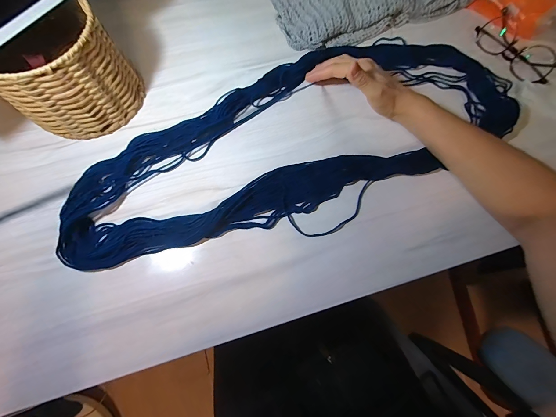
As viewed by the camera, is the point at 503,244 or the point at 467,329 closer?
the point at 503,244

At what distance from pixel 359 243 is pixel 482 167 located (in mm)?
170

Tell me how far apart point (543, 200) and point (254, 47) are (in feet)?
1.402

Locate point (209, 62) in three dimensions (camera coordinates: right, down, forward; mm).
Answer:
(-105, -224, 402)

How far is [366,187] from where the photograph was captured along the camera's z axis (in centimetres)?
35.0

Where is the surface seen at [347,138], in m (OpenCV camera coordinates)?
(0.099, -0.100, 0.373)

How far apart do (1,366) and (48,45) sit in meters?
0.428

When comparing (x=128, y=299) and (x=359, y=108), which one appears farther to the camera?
(x=359, y=108)

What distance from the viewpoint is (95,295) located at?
30.2 centimetres

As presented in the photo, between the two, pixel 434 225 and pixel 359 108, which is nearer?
pixel 434 225

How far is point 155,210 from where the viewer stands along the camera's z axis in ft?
1.076

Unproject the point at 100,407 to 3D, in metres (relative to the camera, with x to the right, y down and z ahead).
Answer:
(-0.599, 0.672, 0.885)

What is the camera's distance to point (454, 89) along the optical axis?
15.62 inches

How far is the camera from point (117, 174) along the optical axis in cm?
33.1

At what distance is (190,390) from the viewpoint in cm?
100.9

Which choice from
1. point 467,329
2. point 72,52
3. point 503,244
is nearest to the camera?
point 72,52

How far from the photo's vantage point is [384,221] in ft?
1.117

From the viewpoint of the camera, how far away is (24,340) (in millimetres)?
287

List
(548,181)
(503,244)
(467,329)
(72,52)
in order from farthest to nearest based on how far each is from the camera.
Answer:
(467,329) → (503,244) → (548,181) → (72,52)

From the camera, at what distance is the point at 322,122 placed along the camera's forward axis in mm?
378

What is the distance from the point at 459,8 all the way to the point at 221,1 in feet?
1.312

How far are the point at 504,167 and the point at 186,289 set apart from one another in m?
0.396

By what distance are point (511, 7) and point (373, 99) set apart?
316 mm
